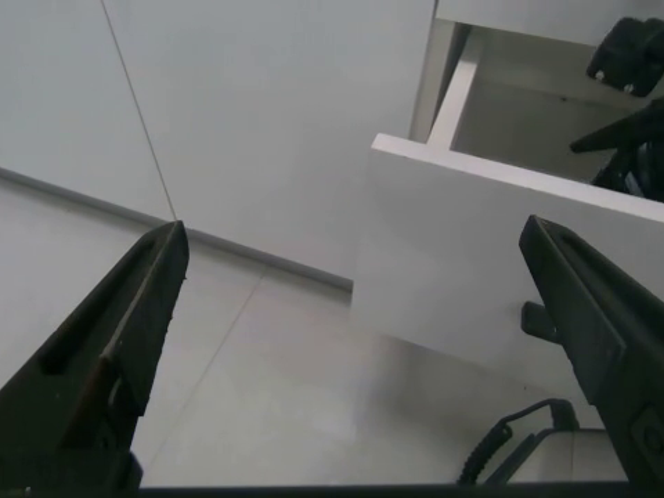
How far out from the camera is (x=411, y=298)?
1.271 feet

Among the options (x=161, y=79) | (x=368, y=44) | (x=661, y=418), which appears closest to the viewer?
(x=661, y=418)

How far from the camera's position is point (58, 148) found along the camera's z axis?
0.793m

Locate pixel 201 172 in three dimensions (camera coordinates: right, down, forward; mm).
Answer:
(-207, -120, 705)

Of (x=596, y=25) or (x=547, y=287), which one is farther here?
(x=596, y=25)

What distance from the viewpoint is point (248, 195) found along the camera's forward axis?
27.92 inches

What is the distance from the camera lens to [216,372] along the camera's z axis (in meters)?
0.783

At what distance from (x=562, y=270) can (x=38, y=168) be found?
0.998 meters

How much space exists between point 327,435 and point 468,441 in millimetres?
226

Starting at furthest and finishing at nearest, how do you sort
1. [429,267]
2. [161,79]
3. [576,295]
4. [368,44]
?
[161,79] > [368,44] > [429,267] > [576,295]

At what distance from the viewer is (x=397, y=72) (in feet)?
1.574

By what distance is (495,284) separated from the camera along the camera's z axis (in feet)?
1.118

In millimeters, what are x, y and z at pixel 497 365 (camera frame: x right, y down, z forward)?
(155, 110, 424)

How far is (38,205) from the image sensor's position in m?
1.001

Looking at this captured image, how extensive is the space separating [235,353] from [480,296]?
1.820ft

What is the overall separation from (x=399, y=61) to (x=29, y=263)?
854 mm

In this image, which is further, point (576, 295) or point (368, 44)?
point (368, 44)

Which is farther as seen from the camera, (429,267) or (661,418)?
(429,267)

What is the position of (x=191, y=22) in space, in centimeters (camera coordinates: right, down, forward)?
(-16.3, -26.1, 51.7)

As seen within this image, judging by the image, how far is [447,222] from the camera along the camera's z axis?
0.309 meters

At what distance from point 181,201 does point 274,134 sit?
0.265 metres

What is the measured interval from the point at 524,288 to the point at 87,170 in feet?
2.557

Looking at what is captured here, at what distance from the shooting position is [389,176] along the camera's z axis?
29.6cm
